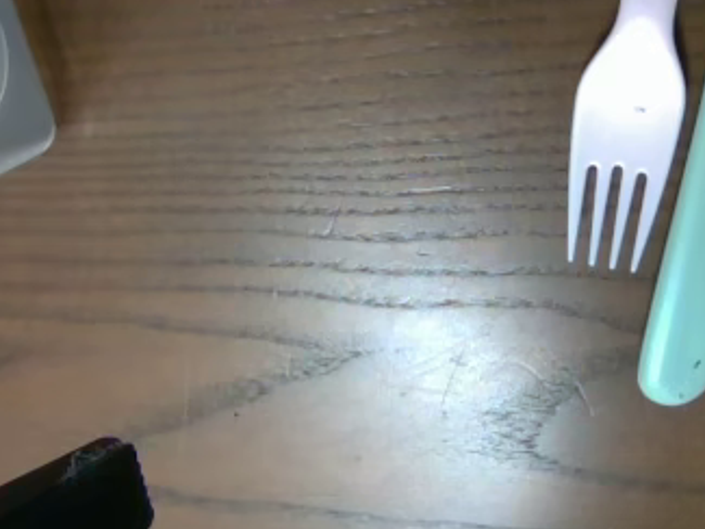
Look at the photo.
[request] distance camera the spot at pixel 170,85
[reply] 19.1 cm.
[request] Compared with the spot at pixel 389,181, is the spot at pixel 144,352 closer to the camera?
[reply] No.
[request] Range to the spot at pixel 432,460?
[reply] 21.6 cm.
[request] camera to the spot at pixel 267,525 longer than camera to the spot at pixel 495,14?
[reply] Yes.
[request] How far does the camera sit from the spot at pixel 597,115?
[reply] 15.9 cm.
